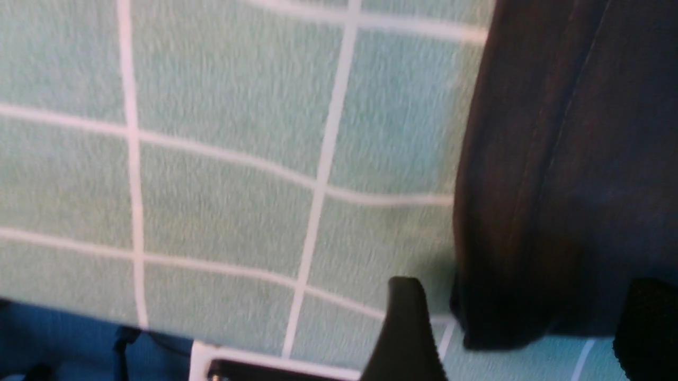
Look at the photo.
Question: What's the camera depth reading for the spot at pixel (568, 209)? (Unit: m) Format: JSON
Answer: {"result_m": 0.12}

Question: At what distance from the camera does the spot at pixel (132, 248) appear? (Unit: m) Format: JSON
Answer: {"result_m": 0.14}

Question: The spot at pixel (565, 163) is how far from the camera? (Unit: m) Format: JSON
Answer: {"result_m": 0.11}

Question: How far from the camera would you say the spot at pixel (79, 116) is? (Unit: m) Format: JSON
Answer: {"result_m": 0.11}

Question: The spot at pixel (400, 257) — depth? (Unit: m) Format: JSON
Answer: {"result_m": 0.13}

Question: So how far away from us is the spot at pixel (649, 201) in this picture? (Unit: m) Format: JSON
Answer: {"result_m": 0.12}

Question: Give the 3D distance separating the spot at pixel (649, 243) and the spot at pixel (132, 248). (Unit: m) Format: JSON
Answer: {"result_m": 0.14}

